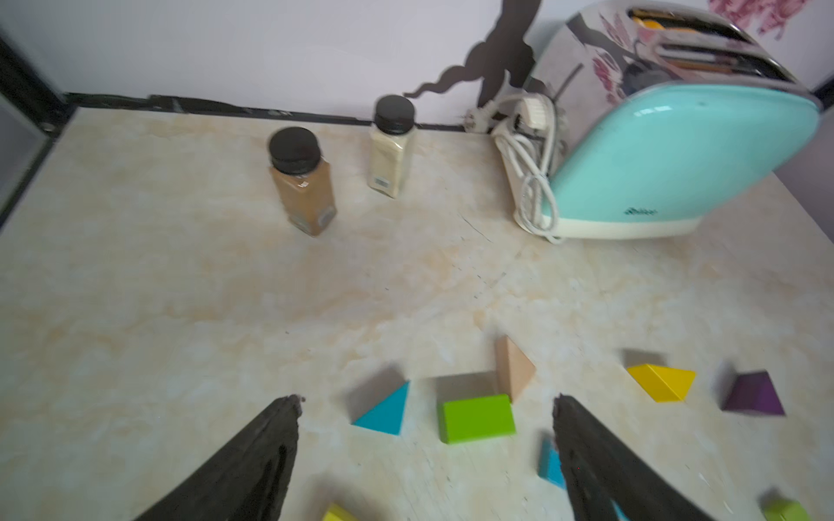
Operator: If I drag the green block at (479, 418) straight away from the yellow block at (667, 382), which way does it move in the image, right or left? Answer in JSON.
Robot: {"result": "left"}
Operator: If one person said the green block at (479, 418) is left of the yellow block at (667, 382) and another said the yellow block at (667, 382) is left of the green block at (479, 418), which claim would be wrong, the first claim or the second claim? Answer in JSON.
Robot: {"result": "the second claim"}
